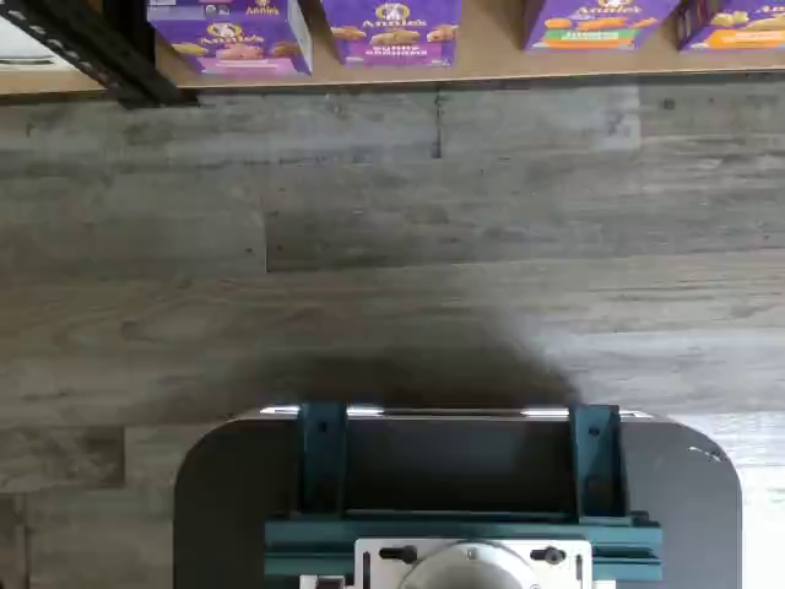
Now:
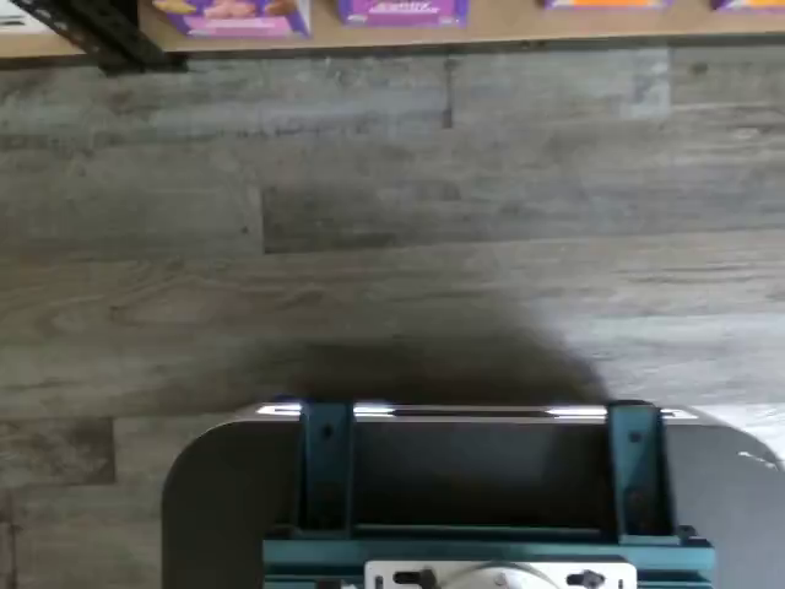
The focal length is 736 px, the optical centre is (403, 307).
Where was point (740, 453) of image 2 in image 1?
[690, 448]
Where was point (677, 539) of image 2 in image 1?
[629, 520]
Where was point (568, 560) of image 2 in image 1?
[533, 538]
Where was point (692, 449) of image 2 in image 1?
[647, 445]
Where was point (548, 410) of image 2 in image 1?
[521, 411]
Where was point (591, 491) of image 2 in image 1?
[558, 481]
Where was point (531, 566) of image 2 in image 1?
[501, 543]
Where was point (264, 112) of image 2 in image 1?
[268, 143]
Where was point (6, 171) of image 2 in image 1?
[30, 196]
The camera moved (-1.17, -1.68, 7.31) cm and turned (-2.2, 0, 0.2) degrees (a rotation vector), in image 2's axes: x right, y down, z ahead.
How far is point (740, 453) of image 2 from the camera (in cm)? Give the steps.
Same point in image 1: (690, 448)
Lens distortion: small
Corrected for the turn = (690, 448) rotated by (2.2, 0, -0.2) degrees = (689, 418)
Shift in x = 689 - 740 = -51 px
Pixels from centre = 689 - 403 = 286 px
Depth = (focal length × move right - pixels from centre × move ahead) / shift = (736 × (-1.17) - 286 × 7.31) / (-51) = (-861.12 - 2090.66) / (-51) = -2951.78 / (-51) = 57.9 cm
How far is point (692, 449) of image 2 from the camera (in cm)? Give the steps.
Same point in image 1: (647, 445)
Lens distortion: small
Corrected for the turn = (647, 445) rotated by (2.2, 0, -0.2) degrees = (646, 415)
Shift in x = 646 - 692 = -46 px
Pixels from centre = 646 - 403 = 243 px
Depth = (focal length × move right - pixels from centre × move ahead) / shift = (736 × (-1.17) - 243 × 7.31) / (-46) = (-861.12 - 1776.33) / (-46) = -2637.45 / (-46) = 57.3 cm
